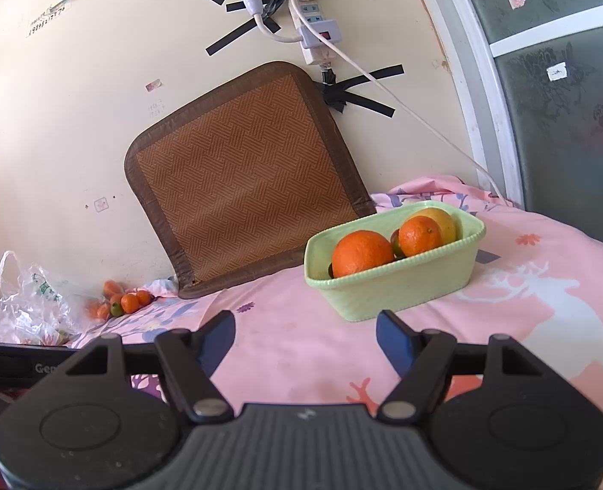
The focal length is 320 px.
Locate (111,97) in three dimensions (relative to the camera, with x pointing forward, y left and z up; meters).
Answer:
(0.489, 0.369, 0.284)

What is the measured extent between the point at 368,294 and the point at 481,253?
14.9 cm

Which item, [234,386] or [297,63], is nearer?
[234,386]

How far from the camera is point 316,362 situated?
0.791ft

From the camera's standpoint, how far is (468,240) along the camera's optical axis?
0.23 m

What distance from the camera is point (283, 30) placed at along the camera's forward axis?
476mm

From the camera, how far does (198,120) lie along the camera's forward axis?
502 mm

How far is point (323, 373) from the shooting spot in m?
0.23

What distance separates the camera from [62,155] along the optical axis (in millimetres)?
512

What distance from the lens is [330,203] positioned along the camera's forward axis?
0.55 m

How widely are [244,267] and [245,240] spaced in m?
0.06

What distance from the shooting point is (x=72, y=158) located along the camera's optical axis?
0.52 m

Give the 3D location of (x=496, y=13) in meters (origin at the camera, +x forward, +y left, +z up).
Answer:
(0.318, -0.295, 0.350)

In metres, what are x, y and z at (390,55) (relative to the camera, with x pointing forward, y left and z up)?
(0.496, -0.164, 0.349)

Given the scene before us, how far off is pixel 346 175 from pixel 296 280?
0.709ft

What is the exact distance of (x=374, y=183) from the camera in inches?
22.17

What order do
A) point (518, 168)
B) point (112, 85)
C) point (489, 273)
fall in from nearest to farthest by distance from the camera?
point (489, 273)
point (518, 168)
point (112, 85)

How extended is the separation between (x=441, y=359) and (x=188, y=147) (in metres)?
0.54

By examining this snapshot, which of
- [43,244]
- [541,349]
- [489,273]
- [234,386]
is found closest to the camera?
[541,349]

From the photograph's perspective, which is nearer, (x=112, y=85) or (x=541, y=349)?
(x=541, y=349)

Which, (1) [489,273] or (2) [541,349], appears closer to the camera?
(2) [541,349]

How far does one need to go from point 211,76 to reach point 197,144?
0.13 meters

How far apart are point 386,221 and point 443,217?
0.11 metres
